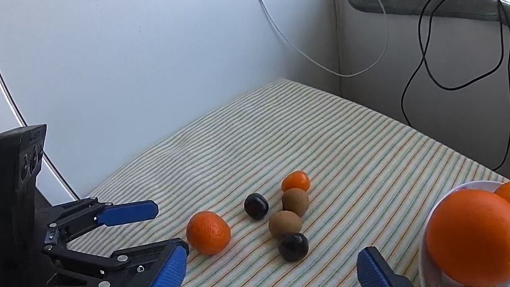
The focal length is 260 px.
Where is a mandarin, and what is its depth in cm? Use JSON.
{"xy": [208, 232], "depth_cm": 20.6}
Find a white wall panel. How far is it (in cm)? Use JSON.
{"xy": [122, 41], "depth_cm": 27.1}
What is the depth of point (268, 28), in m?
0.408
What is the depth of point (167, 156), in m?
0.350
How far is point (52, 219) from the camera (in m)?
0.155
